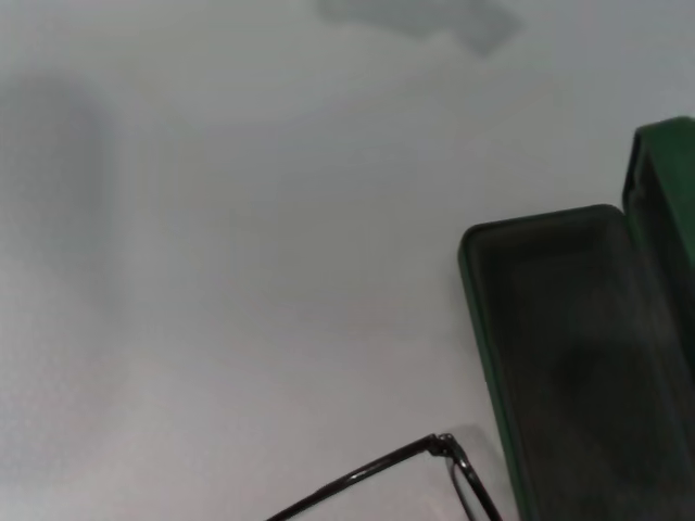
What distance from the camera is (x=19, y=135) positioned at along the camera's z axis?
0.246 m

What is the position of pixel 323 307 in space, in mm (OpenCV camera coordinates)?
(-11, 16, 226)

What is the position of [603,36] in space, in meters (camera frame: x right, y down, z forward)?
(0.099, -0.090, 0.265)

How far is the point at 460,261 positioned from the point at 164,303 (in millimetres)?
103

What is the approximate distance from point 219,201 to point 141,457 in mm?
91

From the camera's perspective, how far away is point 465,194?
241mm

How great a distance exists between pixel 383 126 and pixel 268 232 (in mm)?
61

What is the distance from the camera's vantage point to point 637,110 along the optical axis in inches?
10.00

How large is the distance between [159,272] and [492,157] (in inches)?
5.04

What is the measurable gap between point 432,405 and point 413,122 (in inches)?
4.18

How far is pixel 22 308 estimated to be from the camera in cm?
22.5

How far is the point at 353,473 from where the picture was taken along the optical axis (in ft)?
0.682

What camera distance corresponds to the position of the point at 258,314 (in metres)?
0.225

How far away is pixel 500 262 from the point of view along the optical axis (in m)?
0.223

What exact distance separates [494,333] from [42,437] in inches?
5.82

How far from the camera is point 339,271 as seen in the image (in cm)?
23.0

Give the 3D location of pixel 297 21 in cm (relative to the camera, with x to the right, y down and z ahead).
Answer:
(-2.3, -9.6, 26.4)

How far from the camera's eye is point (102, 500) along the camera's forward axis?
0.669 ft
